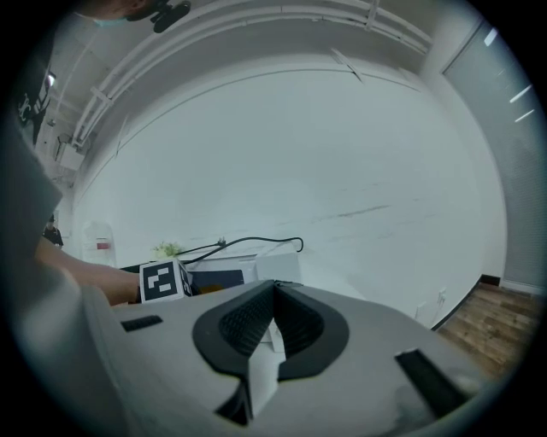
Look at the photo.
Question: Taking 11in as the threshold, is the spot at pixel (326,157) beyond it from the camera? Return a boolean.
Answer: true

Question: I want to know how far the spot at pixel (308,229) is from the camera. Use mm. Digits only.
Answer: 555

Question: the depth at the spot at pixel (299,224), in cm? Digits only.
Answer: 56

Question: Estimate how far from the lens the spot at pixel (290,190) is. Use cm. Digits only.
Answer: 58

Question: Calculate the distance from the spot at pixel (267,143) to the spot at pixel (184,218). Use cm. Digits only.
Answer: 61

